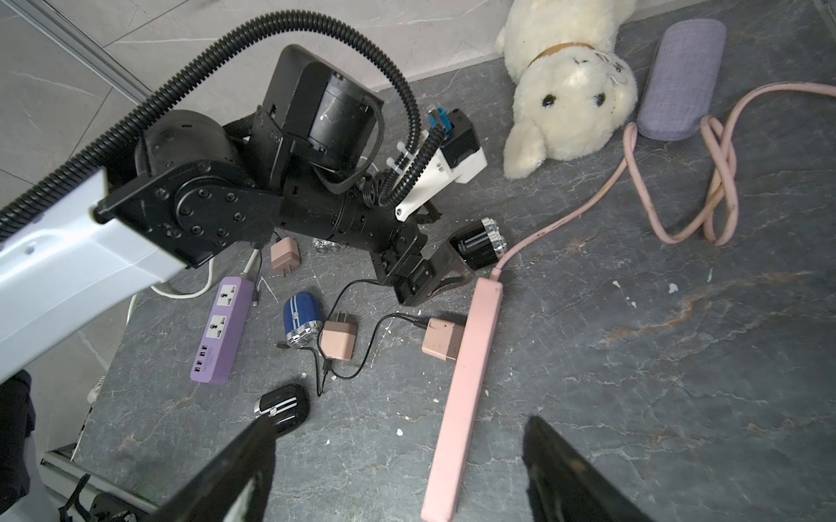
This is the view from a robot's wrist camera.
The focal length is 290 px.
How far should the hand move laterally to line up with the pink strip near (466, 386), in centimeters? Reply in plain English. The TCP must translate sideways to align with the pink strip near (466, 386), by 6 cm to the right.
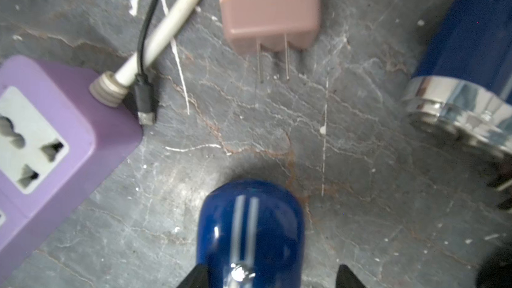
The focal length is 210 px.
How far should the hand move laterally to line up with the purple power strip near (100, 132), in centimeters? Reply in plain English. The TCP must translate sideways to align with the purple power strip near (100, 132), by 8 cm to the left.
